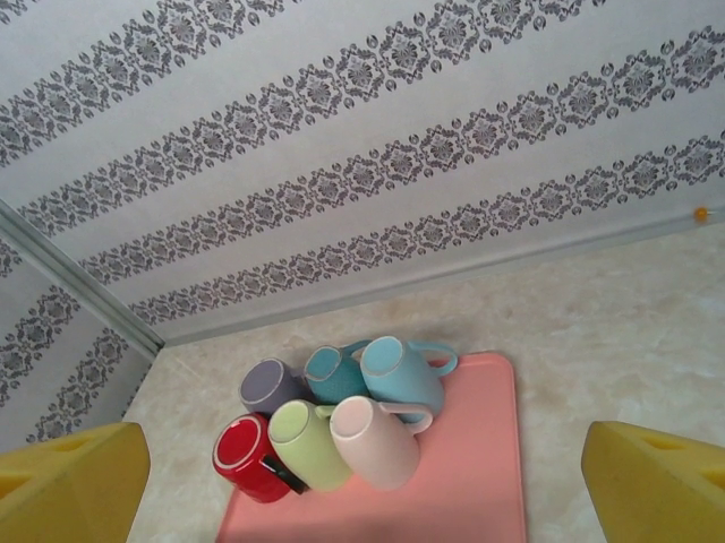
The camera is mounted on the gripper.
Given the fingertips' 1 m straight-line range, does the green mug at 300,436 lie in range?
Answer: yes
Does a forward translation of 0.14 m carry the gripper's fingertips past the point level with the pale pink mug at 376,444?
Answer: no
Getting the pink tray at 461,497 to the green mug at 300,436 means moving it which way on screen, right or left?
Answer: left
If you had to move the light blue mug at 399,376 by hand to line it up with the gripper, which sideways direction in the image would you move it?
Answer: left
